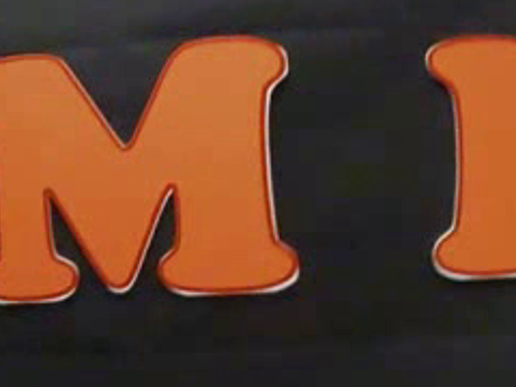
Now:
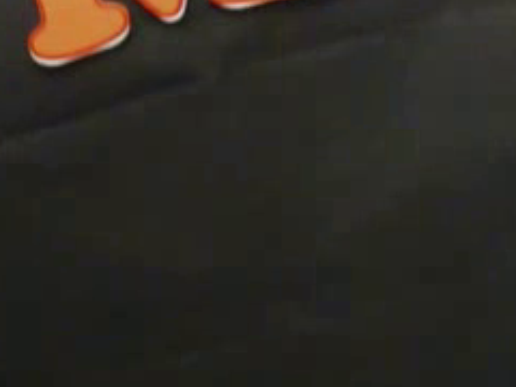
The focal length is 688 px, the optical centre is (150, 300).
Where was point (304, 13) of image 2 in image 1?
[251, 311]
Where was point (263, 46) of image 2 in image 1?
[202, 335]
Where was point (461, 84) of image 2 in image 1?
out of view
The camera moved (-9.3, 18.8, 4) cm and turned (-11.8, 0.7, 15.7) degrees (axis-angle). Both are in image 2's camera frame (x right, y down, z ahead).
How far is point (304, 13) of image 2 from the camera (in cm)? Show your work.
In image 1: (251, 311)
Lens distortion: too large to triangulate
Depth ≈ 66.9 cm
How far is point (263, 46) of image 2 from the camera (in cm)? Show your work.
In image 1: (202, 335)
Lens distortion: too large to triangulate
Depth ≈ 68.9 cm
